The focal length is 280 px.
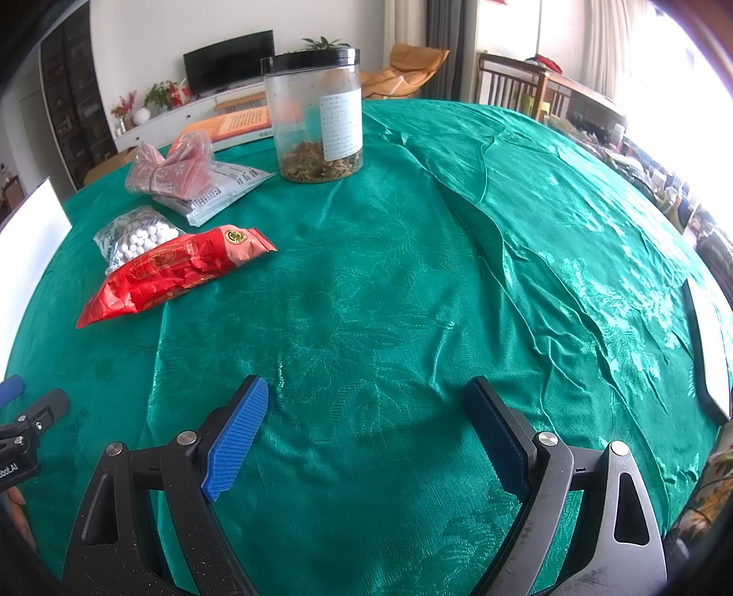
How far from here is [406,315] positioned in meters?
0.139

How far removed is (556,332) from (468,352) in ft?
0.186

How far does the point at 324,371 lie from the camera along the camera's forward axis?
121mm

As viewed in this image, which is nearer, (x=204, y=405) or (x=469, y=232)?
(x=204, y=405)

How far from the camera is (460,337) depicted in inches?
5.11

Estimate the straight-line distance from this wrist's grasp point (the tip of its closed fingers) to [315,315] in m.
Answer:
0.041

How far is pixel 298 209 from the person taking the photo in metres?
0.201

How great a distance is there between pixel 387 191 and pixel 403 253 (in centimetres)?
7.5

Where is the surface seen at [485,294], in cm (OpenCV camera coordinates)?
(6.7, -0.6, 14.5)

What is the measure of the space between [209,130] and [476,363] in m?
0.449

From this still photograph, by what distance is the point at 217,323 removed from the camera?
0.137 metres

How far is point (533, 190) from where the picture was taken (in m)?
0.229

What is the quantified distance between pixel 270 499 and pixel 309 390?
50 mm

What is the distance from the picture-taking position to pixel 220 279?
158 mm

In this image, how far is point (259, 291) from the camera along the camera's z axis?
0.151 metres

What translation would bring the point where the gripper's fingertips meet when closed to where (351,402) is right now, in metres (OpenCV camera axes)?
(-0.006, 0.004, -0.017)

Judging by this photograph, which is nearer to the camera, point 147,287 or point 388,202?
point 147,287

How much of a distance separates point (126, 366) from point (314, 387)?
11.7 centimetres

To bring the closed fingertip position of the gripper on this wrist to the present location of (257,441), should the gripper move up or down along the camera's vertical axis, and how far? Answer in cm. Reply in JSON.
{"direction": "down", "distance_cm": 2.0}

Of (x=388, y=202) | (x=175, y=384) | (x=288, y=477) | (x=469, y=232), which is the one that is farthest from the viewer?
(x=388, y=202)

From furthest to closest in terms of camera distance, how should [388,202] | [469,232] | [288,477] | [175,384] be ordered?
[388,202] → [469,232] → [175,384] → [288,477]

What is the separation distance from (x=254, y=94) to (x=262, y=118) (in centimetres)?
228.0

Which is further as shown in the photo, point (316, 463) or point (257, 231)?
point (257, 231)

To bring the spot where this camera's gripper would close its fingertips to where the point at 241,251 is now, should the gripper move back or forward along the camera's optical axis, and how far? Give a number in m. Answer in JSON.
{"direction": "forward", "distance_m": 0.024}

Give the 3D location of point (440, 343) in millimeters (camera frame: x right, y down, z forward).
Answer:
(36, 18, 128)

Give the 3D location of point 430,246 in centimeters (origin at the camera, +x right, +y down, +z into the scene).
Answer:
(4.2, -3.6, 17.0)

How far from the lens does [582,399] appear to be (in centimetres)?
10.4
